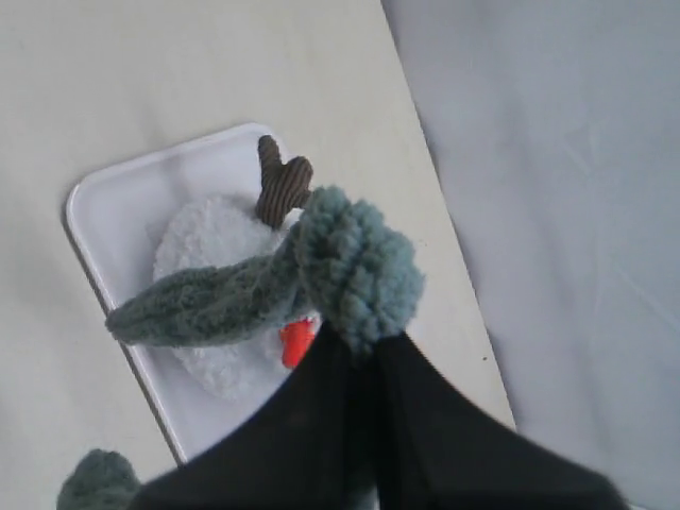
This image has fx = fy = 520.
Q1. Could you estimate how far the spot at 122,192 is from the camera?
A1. 39.1 cm.

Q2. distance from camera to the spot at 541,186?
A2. 58.3 cm or so.

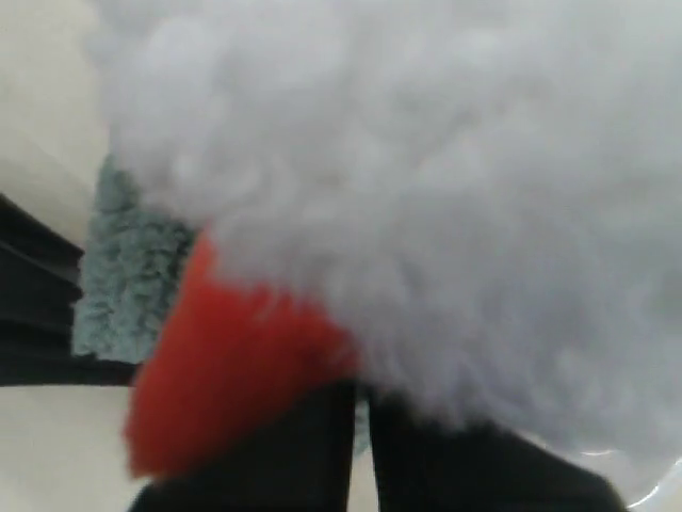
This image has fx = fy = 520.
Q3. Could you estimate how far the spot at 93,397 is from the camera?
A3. 20.9 cm.

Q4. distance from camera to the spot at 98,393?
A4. 20.9 cm or so.

